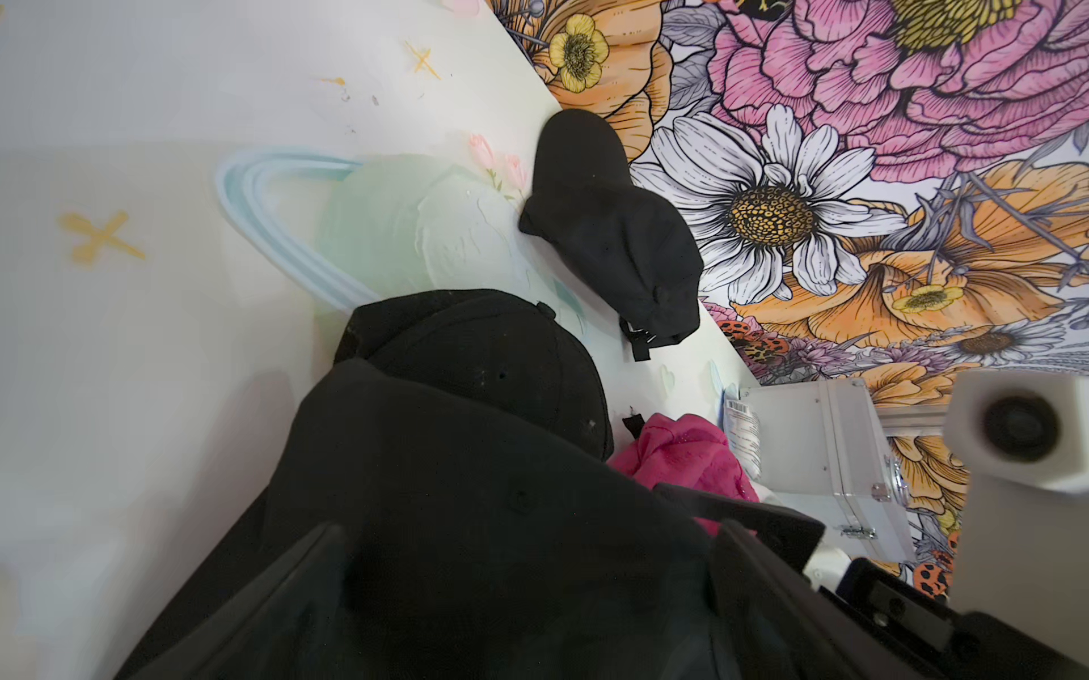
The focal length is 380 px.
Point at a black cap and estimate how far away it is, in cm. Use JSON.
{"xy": [618, 232], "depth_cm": 30.5}
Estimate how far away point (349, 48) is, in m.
0.24
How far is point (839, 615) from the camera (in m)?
0.07
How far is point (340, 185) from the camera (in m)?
0.22
